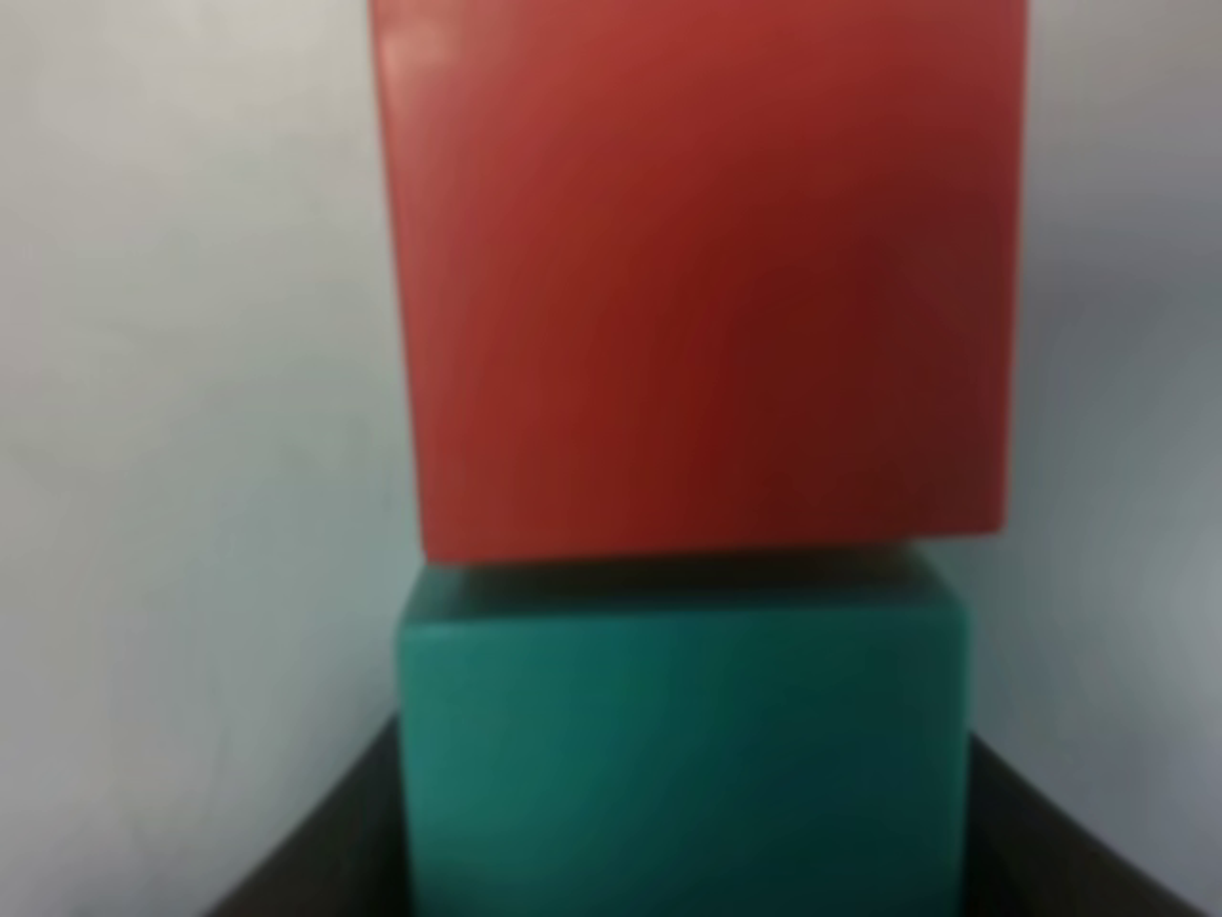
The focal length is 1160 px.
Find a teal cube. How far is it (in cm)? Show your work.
Location: (678, 755)
Endpoints: (400, 731), (967, 731)
Size in the image = 967 - 400 = 567 px
True size: about 4.6 cm
Distance = focal length * true size / size in the image = 1160 * 4.6 / 567 = 9.4 cm
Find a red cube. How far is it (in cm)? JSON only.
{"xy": [697, 268], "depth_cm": 8.7}
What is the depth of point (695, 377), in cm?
8.8
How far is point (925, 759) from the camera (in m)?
0.095
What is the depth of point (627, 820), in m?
0.096
